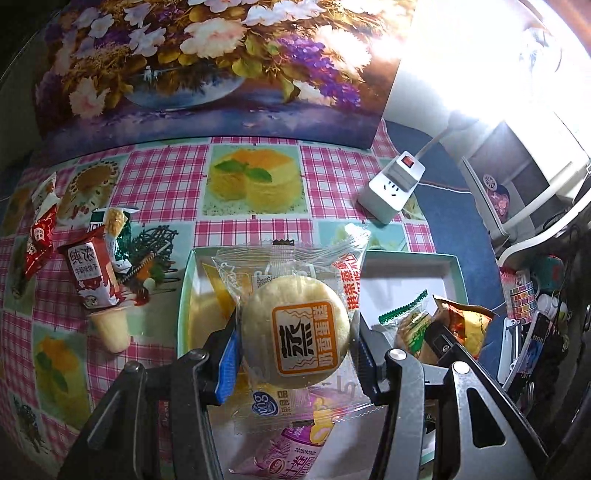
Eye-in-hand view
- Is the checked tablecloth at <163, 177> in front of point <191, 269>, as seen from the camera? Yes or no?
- no
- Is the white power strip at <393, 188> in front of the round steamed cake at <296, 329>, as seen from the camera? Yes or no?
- no
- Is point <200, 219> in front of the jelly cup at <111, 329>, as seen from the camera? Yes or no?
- no
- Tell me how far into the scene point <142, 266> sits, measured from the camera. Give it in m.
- 0.189 m
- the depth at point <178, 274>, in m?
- 0.194 m
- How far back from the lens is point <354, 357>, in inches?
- 3.6 in
